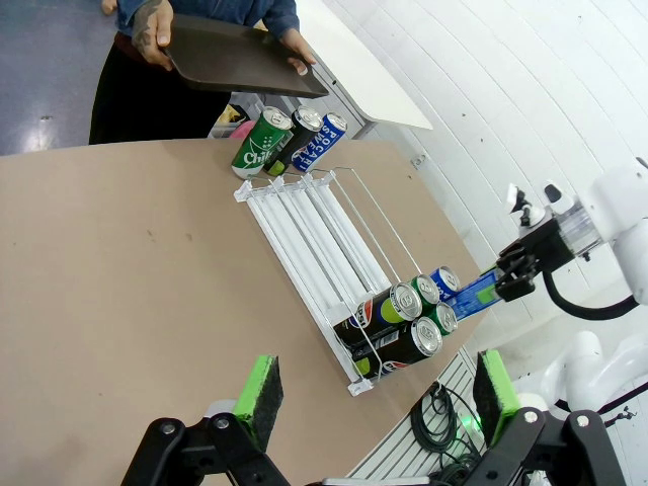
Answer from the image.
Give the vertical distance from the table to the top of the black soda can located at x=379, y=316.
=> 6 in
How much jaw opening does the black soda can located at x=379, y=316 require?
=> 2 in
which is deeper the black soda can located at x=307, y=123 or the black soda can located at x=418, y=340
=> the black soda can located at x=307, y=123
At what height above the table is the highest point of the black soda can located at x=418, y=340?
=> 6 in
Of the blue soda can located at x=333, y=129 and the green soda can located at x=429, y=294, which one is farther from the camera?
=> the blue soda can
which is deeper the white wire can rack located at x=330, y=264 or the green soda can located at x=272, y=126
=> the white wire can rack
